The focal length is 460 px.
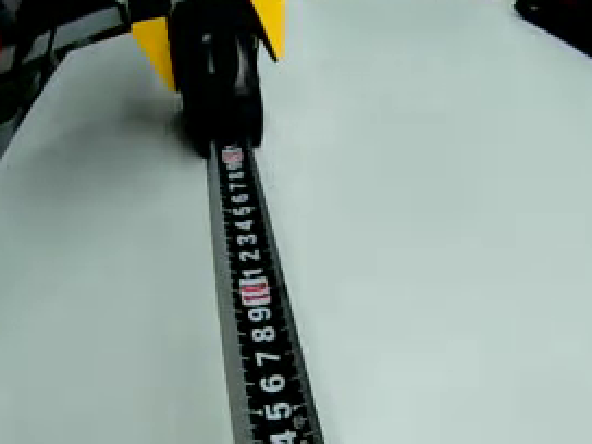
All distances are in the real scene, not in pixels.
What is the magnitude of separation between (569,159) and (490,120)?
5.8cm

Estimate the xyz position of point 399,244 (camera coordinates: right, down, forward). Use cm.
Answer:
(4.6, 1.0, 20.4)

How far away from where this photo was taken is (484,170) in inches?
9.55

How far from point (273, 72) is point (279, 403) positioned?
283 millimetres

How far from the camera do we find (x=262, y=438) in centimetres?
12.8

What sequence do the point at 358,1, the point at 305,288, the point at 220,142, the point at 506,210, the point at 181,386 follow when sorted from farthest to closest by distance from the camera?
the point at 358,1, the point at 220,142, the point at 506,210, the point at 305,288, the point at 181,386

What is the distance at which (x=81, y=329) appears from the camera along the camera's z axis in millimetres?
183

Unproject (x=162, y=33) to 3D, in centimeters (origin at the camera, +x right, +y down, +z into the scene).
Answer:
(-8.2, -12.0, 26.2)

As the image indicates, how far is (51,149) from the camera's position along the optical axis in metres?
0.316

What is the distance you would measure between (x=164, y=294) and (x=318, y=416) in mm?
88

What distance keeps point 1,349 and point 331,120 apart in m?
0.230

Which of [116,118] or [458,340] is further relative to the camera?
[116,118]

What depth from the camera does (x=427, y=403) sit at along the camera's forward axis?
146mm

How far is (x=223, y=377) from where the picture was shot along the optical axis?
0.161m

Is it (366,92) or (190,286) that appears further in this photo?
(366,92)

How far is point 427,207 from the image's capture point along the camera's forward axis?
0.222 m

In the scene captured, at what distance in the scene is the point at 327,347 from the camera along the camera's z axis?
0.167 m

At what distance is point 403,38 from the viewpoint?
402mm

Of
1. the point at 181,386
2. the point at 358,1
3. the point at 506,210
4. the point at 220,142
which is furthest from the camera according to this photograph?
the point at 358,1

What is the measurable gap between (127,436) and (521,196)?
0.218m

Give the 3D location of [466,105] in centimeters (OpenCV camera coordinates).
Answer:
(11.6, -8.5, 29.9)

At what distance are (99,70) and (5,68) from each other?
0.774 m
